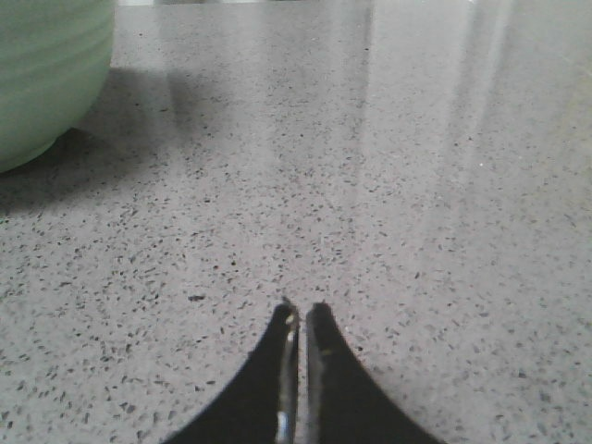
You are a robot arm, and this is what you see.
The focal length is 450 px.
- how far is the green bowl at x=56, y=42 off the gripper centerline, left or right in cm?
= left 10.6
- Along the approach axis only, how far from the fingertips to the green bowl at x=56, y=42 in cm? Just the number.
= 11.7
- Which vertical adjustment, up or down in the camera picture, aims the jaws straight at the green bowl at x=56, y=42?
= up
